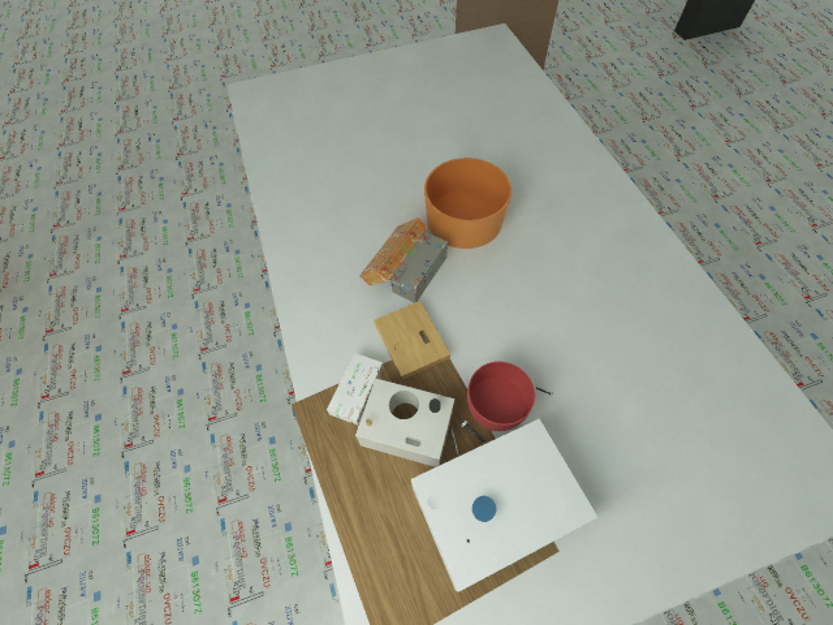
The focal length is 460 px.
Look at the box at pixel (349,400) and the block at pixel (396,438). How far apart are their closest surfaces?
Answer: around 0.8 cm
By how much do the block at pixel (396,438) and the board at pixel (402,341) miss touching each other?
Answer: around 3.0 cm
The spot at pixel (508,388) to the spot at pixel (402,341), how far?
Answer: around 19.6 cm
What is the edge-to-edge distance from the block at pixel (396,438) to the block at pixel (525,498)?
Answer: around 1.0 cm
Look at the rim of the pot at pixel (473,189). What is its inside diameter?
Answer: around 15.9 cm
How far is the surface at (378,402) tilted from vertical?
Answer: around 90°
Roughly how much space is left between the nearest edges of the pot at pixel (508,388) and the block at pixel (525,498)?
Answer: around 1.1 cm
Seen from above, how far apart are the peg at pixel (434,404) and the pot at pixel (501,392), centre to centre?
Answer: around 10.5 cm
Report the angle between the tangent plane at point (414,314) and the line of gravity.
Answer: around 90°
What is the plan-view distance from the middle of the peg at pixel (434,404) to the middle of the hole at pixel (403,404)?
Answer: around 4.7 cm
